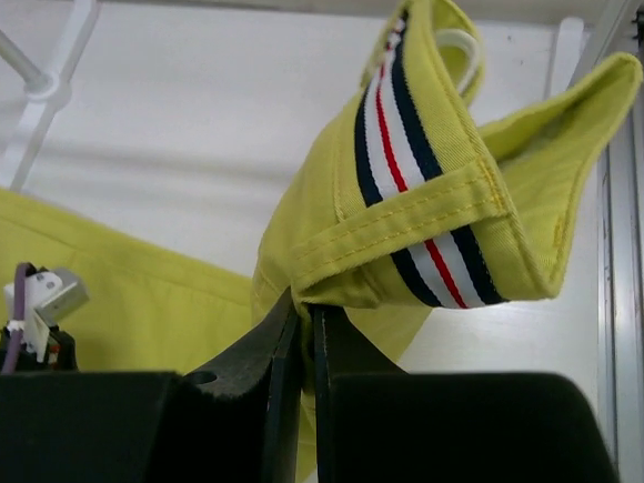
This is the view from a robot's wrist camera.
Tell me if the point at x=602, y=137 is nearer to the camera than 20 cm. Yes or no?
=> yes
Camera-wise, the point at x=139, y=240 or the point at x=340, y=344, which is closer? Tell me briefly.
=> Looks like the point at x=340, y=344.
From where the camera is, is the point at x=27, y=317 the more distant one compared to the point at x=512, y=96? Yes or no?
=> no
Camera-to-point at x=561, y=396 range in centimetres? Answer in a sentence.
=> The point at x=561, y=396 sits about 3.3 cm away.
